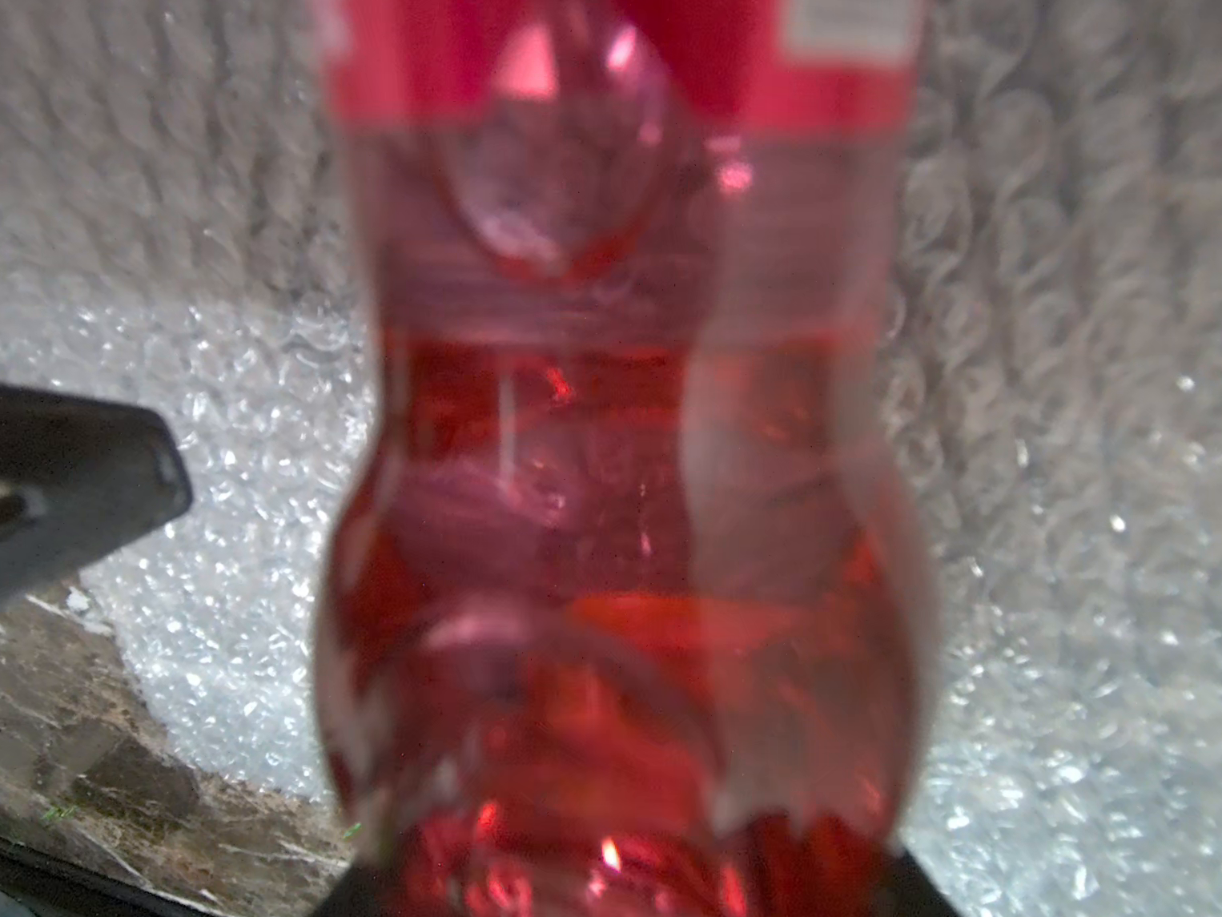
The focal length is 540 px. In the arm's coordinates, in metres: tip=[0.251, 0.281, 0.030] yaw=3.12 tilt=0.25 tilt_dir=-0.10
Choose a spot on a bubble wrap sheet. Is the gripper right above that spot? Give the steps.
Bubble wrap sheet: at (1146, 366)
Spot straight below the gripper: (660, 669)
Error right in the picture ≈ 0.062 m
Error up in the picture ≈ 0.066 m
Picture right, in the arm's axes = (cos(yaw), sin(yaw)) = (cos(3.12), sin(3.12)) = (-1.000, 0.022)
Picture up, in the arm's axes = (-sin(yaw), cos(yaw)) = (-0.022, -1.000)
Move = error right × picture right + error up × picture up = 0.062 × (-1.000, 0.022) + 0.066 × (-0.022, -1.000) = (-0.063, -0.065) m
Goal = tip + move = (0.251, 0.281) + (-0.063, -0.065) = (0.188, 0.216) m
Distance to move = √((-0.063)² + (-0.065)²) = 0.091 m
Lined up (within 0.02 m)? 0.091 ≥ 0.02, so no
